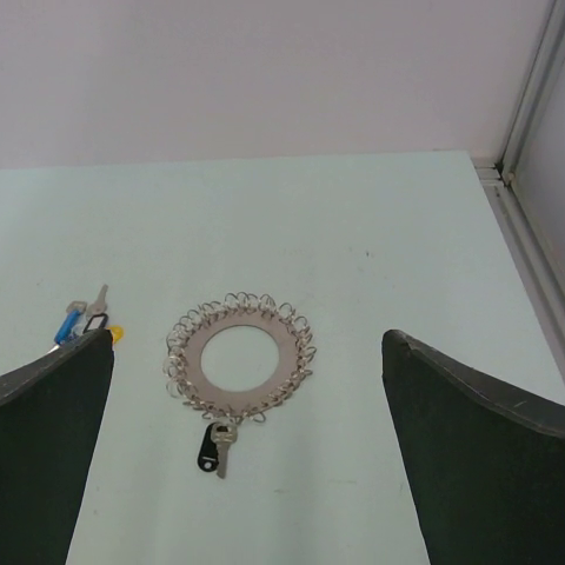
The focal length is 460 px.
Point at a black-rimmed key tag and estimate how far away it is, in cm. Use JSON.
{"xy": [208, 462], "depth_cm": 42.1}
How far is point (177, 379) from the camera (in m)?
0.49
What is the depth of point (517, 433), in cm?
7.3
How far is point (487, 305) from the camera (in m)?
0.51
